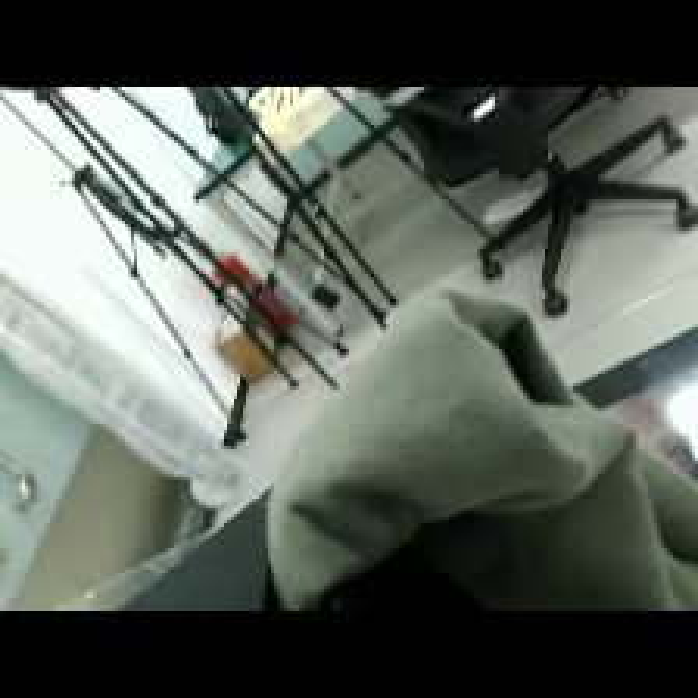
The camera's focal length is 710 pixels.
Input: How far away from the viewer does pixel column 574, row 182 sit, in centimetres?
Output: 233.6 centimetres
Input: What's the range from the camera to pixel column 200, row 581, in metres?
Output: 0.134 metres
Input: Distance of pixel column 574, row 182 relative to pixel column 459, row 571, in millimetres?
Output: 2441 millimetres
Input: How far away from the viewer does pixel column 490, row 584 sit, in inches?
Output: 6.4 inches
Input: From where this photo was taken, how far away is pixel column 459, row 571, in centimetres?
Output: 16.3 centimetres
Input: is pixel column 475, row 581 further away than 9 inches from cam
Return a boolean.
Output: False
